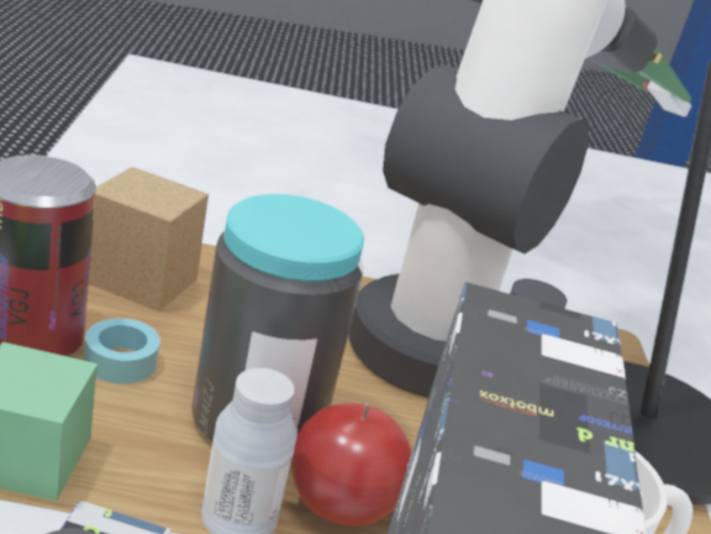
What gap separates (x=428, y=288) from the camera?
0.652 metres

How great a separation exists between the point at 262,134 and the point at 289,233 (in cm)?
52.6

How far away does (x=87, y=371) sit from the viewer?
1.715ft

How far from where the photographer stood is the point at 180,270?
2.289 ft

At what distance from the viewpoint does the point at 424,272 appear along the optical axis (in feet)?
2.137

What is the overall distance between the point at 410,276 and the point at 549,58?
17.7 cm

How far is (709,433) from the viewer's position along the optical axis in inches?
26.21

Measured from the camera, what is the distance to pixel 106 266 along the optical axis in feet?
2.251

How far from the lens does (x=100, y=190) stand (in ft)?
2.189

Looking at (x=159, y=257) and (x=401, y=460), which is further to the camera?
(x=159, y=257)

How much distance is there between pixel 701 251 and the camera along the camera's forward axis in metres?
0.996

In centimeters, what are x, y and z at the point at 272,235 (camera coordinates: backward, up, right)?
(-51.6, 1.7, -4.6)

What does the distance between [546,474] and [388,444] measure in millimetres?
253

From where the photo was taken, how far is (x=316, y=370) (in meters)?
0.541

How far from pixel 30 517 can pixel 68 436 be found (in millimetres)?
46

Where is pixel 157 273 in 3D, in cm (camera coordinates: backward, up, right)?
(-67.3, -0.5, -14.3)

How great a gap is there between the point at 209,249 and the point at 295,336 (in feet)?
0.925

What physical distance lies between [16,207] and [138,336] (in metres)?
0.131

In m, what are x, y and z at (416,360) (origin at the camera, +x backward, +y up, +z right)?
(-0.647, -0.064, 0.042)
